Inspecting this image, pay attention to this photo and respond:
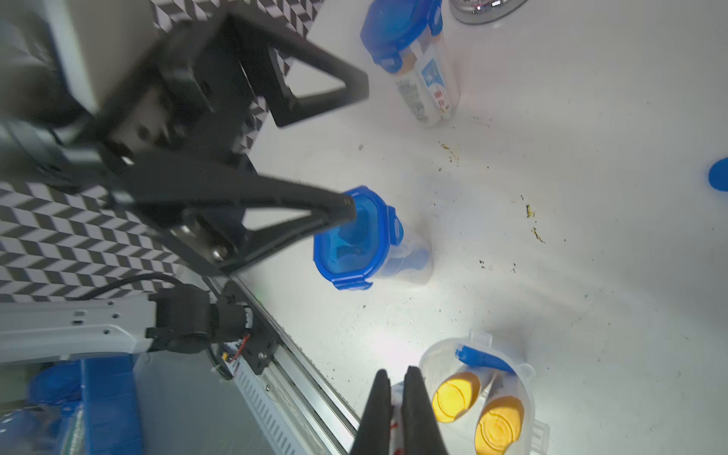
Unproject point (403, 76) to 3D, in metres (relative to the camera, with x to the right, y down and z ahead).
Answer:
(0.022, -0.174, 0.291)

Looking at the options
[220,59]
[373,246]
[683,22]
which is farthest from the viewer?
[683,22]

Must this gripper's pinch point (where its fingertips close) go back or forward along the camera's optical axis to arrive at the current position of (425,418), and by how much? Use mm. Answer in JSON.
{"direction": "back", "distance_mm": 27}

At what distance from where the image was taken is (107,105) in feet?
0.335

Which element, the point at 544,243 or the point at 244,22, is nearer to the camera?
the point at 244,22

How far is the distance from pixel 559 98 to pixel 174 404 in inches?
32.09

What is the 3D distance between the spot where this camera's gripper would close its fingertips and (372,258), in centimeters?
12.1

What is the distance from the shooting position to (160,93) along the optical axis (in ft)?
0.387

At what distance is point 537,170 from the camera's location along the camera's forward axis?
0.996ft

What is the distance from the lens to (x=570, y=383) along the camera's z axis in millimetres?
245

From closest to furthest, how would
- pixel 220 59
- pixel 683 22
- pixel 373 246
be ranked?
pixel 220 59 → pixel 373 246 → pixel 683 22

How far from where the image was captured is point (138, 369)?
599 millimetres

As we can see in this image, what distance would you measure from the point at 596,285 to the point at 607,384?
0.279 ft

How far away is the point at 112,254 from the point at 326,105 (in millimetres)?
666

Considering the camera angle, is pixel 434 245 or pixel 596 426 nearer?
pixel 596 426

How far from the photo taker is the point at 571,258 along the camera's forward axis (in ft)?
0.879

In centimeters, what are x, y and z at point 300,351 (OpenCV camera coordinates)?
(-13.3, 16.6, 40.1)

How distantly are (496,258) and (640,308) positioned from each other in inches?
5.10

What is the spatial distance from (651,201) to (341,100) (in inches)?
12.00

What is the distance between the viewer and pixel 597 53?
30.4 centimetres

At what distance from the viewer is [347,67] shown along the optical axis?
157 mm

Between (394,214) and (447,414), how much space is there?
0.141 metres

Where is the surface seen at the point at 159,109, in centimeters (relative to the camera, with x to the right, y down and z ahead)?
(-10.5, -5.6, 11.8)

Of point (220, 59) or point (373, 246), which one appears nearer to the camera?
point (220, 59)

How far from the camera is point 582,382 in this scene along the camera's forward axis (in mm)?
241

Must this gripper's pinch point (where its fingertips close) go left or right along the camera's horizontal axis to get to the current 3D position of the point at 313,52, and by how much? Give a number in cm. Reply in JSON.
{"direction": "left", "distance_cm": 4.2}

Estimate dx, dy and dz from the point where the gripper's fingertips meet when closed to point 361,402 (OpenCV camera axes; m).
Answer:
(-0.032, 0.150, 0.240)
